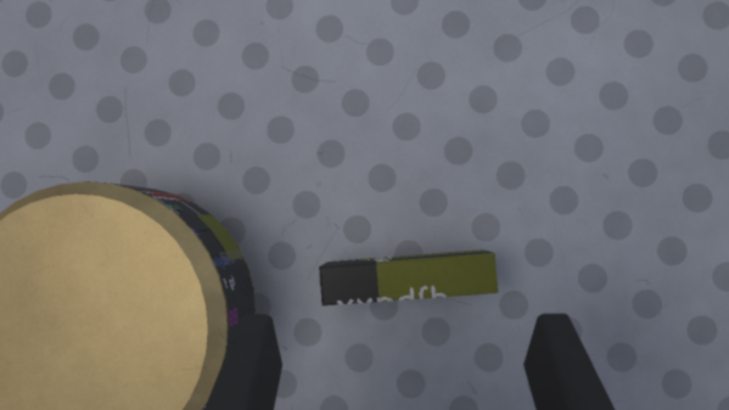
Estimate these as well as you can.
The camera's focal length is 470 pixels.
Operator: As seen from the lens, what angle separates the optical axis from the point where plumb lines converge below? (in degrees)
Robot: 5
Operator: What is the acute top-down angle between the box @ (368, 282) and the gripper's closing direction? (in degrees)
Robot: 4
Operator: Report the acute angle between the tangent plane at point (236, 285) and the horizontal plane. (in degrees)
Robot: 90
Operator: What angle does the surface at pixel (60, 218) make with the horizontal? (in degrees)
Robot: 0
